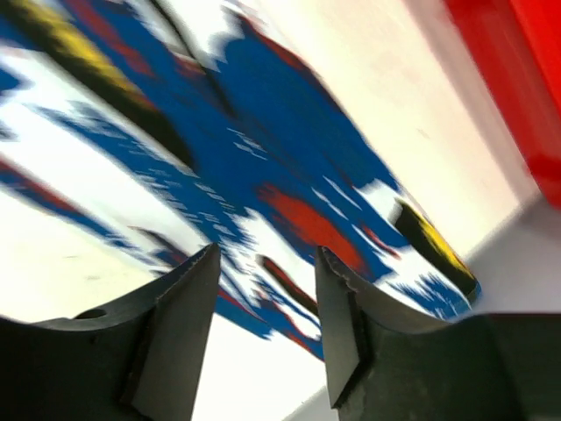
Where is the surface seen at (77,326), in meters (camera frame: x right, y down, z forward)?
(-0.037, 0.020, 0.061)

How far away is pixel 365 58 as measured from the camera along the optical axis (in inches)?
9.29

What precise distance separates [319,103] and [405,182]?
96 millimetres

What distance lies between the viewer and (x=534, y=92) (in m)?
0.209

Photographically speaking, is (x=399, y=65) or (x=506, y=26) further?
(x=399, y=65)

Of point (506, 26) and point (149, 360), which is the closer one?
point (149, 360)

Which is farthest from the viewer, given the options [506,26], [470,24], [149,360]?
[470,24]

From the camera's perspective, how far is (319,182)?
0.261 meters

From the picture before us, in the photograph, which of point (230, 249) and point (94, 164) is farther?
point (230, 249)

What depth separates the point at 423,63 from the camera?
0.245 metres

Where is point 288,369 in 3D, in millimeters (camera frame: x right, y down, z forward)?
(7, 144, 320)

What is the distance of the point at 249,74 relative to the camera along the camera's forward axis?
8.90 inches

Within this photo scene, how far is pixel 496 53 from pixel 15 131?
0.309 meters

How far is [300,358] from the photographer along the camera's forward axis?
318 mm

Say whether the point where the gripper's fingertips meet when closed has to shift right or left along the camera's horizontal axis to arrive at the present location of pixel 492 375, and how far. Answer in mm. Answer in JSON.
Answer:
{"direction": "right", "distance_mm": 26}

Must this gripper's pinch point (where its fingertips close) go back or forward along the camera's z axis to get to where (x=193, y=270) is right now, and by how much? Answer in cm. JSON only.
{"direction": "back", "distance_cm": 4.0}

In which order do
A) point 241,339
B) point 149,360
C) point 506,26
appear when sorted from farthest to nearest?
point 241,339 → point 506,26 → point 149,360

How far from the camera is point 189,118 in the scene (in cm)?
22.9

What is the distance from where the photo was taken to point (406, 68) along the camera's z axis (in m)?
0.244

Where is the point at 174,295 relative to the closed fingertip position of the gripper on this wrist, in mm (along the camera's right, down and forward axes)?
(-22, 4, -59)

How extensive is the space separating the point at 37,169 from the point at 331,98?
0.204 metres

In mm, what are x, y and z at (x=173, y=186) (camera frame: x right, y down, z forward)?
(-76, -21, 243)

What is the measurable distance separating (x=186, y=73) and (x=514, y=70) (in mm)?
208

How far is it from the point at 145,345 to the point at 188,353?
0.033 m

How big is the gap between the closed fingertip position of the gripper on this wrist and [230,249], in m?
0.123

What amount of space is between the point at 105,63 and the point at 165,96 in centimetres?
3.9

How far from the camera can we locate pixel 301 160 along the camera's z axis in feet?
0.830
